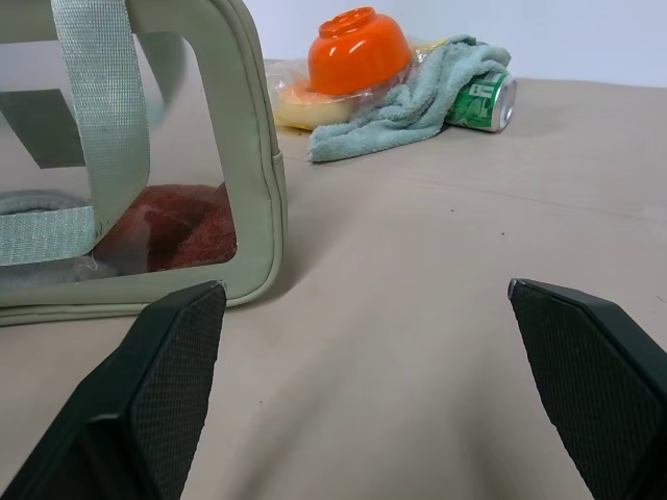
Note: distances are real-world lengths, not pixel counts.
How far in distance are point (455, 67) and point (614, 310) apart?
0.36 m

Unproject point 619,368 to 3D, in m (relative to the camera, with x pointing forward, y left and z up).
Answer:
(0.064, -0.046, -0.019)

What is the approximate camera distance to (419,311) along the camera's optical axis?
0.21 meters

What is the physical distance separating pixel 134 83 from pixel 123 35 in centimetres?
1.6

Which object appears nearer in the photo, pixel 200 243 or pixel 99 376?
pixel 99 376

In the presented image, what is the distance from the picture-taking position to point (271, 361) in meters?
0.19

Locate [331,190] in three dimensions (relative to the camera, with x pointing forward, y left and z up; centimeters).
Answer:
(32.9, -0.3, 4.8)

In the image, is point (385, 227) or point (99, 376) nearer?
point (99, 376)

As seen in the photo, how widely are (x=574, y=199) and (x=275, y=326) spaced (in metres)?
0.24

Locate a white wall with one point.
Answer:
(584, 32)

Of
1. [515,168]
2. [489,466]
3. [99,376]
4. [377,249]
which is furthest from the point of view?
[515,168]

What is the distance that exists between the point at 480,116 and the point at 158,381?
40.5 centimetres

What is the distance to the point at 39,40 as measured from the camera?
0.480 ft

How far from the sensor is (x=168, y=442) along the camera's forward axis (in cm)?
6.6

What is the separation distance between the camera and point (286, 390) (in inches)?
7.10

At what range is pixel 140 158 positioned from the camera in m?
0.17

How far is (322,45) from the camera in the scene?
1.270 ft

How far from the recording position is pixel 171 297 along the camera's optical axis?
8.4 cm
